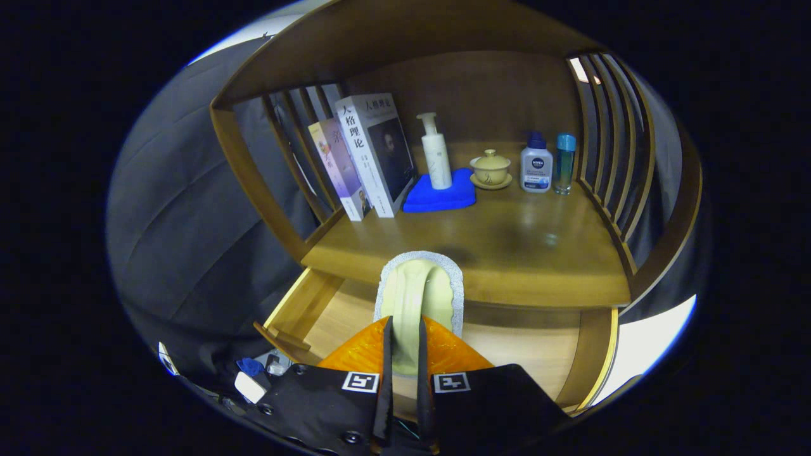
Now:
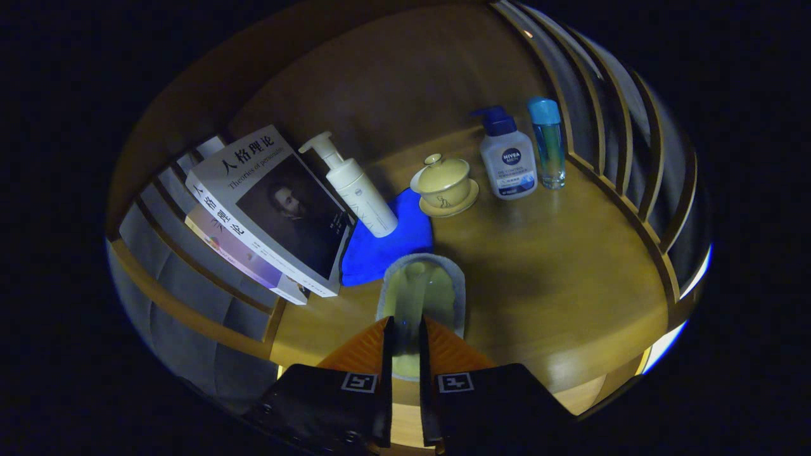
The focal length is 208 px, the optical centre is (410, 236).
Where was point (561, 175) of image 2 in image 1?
[568, 187]
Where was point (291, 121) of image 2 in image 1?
[402, 96]
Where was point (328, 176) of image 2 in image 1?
[423, 138]
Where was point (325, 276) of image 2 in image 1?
[393, 199]
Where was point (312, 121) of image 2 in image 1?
[419, 101]
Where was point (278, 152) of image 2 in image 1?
[392, 112]
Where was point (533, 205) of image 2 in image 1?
[543, 200]
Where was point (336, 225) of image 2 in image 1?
[407, 173]
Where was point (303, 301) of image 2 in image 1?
[359, 217]
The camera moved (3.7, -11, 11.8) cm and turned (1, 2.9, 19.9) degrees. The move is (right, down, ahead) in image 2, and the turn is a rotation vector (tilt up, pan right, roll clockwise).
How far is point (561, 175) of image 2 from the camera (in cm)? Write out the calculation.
Match in image 1: (568, 187)
Lens distortion: too large to triangulate
Depth by eye ≈ 19.6 cm
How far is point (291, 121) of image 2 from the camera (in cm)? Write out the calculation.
Match in image 1: (402, 96)
Lens distortion: too large to triangulate
Depth by eye ≈ 23.8 cm
